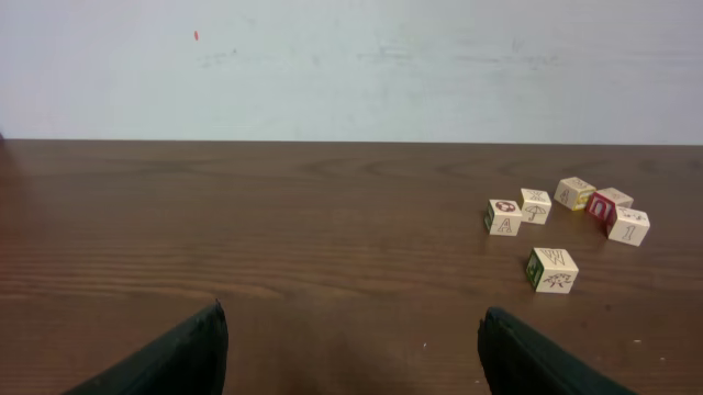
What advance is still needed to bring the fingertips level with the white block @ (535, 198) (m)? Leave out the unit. 0.304
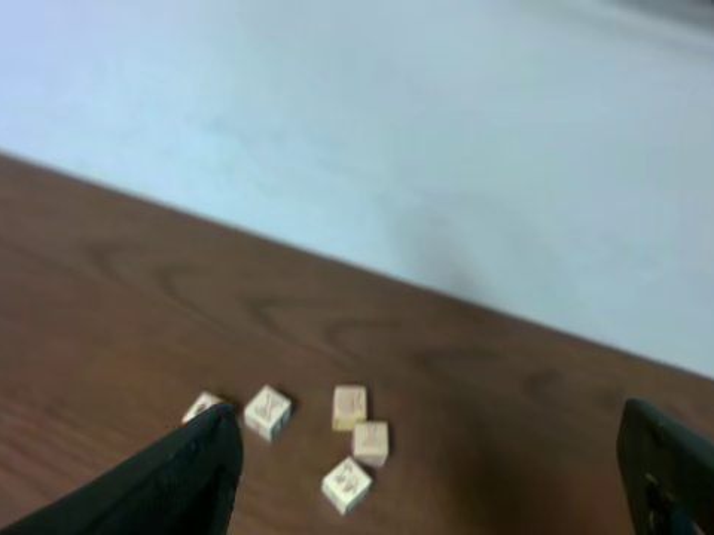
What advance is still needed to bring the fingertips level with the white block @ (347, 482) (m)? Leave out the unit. 0.223
